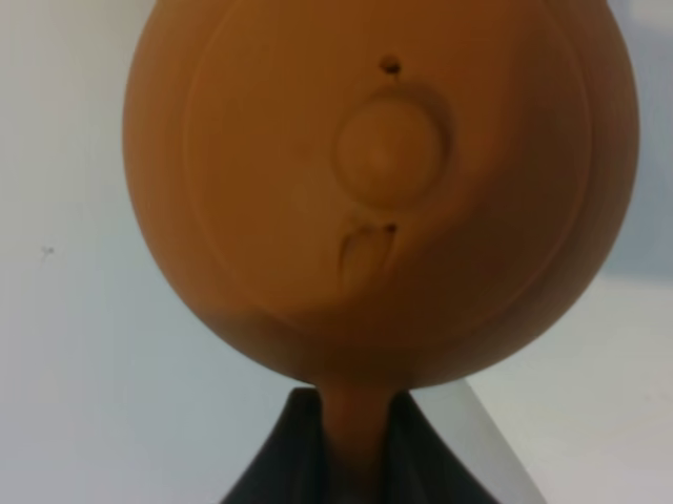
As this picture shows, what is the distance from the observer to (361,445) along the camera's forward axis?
101mm

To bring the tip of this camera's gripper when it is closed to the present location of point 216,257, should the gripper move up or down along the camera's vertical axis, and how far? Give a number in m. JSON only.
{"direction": "up", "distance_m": 0.030}

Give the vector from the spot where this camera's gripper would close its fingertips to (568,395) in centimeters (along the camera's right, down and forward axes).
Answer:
(8.7, 2.6, 13.3)

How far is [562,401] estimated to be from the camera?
263 mm

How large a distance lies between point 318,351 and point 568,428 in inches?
8.13

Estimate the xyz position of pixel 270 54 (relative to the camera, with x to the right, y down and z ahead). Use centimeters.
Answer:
(-1.0, -2.8, 8.8)

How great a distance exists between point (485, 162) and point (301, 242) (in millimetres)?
29

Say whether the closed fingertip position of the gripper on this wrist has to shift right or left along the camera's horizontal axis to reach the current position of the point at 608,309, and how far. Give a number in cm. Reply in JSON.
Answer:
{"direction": "right", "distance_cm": 8.6}

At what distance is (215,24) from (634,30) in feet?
0.38

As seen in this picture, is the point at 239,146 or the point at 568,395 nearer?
the point at 239,146

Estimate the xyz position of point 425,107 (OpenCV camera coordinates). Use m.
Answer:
(0.012, -0.021, 0.089)

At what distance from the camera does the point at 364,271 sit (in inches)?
3.72

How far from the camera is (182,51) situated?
3.63 inches

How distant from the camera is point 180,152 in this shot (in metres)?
0.09

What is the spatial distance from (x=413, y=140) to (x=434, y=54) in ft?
0.04

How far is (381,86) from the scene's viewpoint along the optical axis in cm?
8.8

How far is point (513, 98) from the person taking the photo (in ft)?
0.30

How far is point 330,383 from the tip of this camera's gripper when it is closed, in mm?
25

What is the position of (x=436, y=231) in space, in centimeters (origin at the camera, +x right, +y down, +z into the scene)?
(1.4, -0.4, 9.4)

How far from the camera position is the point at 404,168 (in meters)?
0.09

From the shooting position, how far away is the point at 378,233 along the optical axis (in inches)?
3.66

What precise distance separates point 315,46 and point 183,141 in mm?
24

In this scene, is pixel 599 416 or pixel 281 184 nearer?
pixel 281 184

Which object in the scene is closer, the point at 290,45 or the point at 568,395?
the point at 290,45
